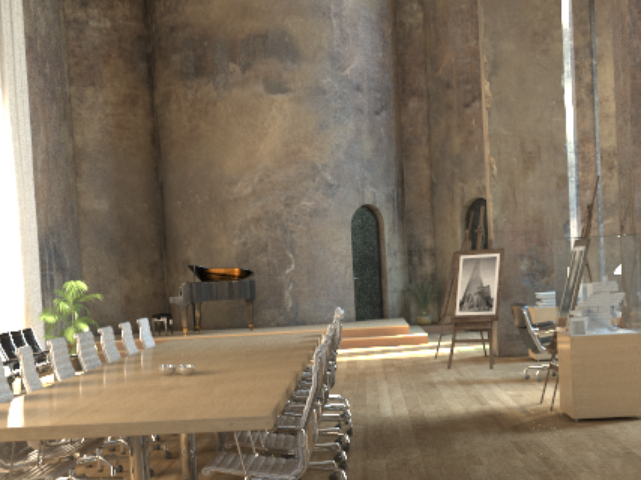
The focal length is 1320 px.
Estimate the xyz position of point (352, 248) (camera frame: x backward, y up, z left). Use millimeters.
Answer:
(-26133, -180, -611)

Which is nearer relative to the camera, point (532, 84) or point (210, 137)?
point (532, 84)

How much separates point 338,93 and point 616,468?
58.8 feet

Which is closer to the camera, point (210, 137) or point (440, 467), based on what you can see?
point (440, 467)

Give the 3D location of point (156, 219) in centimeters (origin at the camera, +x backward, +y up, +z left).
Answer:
(-2729, 41, 339)

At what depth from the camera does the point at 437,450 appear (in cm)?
983

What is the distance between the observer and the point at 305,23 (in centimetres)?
2573

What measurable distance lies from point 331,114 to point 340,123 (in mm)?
253

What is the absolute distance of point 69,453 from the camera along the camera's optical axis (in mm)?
7140

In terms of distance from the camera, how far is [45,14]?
24.4 meters

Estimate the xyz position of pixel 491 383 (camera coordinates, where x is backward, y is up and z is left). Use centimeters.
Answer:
(-1503, -164, -194)

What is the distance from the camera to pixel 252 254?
1008 inches

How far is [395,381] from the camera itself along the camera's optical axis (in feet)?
52.1

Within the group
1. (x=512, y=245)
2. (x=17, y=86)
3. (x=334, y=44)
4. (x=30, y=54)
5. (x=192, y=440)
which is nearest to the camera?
(x=192, y=440)

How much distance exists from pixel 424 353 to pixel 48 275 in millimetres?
6964

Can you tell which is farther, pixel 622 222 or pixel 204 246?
pixel 204 246

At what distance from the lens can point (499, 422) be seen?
37.3 feet

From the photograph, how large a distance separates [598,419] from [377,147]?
15.6 meters

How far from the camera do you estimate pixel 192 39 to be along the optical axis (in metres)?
26.1

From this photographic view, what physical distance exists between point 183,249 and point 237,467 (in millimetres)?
20263

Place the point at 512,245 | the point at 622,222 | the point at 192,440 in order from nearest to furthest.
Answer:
the point at 192,440
the point at 622,222
the point at 512,245

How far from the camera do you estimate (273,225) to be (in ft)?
83.9

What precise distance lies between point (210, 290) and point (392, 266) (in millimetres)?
4306
